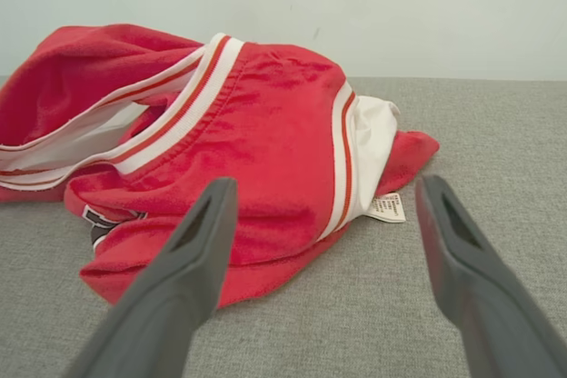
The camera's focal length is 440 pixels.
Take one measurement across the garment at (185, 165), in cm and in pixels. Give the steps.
Actual span: about 15.3 cm
Edge pixels: (97, 292), (269, 45)
Span in the image = sqrt((269 - 97)^2 + (292 - 45)^2) = 301 px
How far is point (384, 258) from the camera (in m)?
0.244
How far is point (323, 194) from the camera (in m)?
0.220
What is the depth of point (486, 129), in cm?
35.1
